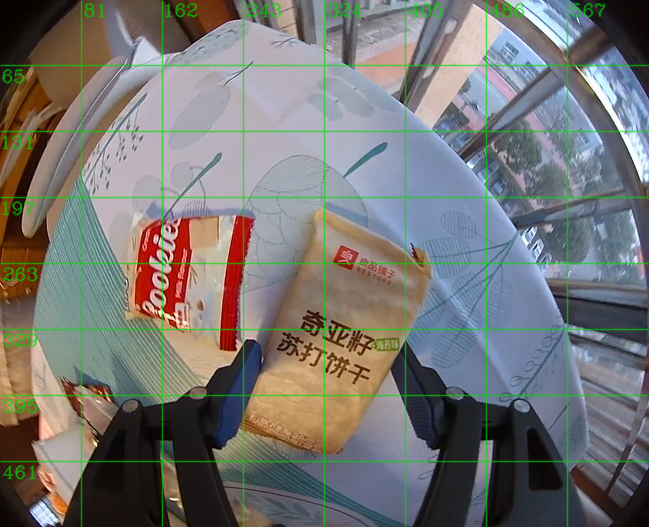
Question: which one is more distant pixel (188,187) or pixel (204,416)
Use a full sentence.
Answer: Comparing how far pixel (188,187) and pixel (204,416) are from the camera, the farther is pixel (188,187).

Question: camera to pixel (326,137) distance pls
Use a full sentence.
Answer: The z-distance from the camera to pixel (326,137) is 12cm.

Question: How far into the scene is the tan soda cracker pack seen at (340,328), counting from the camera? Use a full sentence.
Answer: Looking through the camera, the tan soda cracker pack seen at (340,328) is about 11cm away.

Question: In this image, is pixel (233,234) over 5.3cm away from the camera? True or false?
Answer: true

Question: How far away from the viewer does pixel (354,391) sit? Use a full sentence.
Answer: The range from the camera to pixel (354,391) is 11cm.

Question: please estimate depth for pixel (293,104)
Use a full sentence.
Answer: The range from the camera to pixel (293,104) is 12cm.

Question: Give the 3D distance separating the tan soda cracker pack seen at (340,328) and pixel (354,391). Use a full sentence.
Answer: The estimated distance from pixel (354,391) to the tan soda cracker pack seen at (340,328) is 3cm.

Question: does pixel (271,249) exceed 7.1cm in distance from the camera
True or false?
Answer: true

